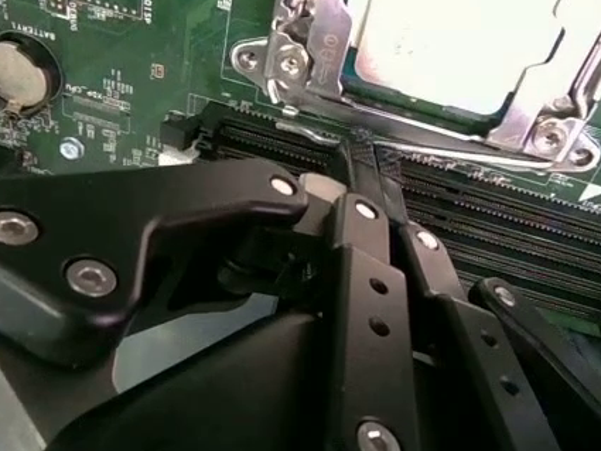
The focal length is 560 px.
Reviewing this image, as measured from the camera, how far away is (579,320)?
0.181 m

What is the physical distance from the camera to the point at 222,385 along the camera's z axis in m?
0.071

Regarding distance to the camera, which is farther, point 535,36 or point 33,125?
point 33,125

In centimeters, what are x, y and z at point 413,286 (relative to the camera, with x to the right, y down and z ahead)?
(2.2, 1.2, 10.8)

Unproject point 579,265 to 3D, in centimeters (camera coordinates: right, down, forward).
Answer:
(8.5, 1.2, 16.8)

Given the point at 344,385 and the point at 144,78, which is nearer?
the point at 344,385

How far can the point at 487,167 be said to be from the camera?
156 mm

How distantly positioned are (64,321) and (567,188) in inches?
5.43

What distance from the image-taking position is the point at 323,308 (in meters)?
0.092

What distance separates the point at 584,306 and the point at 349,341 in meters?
0.131

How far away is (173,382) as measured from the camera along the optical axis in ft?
0.226

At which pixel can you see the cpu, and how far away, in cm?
[464, 6], 12.4 cm

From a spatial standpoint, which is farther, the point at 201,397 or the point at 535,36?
the point at 535,36

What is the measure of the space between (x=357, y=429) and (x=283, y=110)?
106 mm

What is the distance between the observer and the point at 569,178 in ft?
0.504

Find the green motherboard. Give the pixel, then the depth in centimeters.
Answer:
(137,0), 14.7 centimeters

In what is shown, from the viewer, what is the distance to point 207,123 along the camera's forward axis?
6.02 inches

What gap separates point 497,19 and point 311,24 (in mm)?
44

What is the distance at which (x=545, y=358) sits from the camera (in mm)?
101
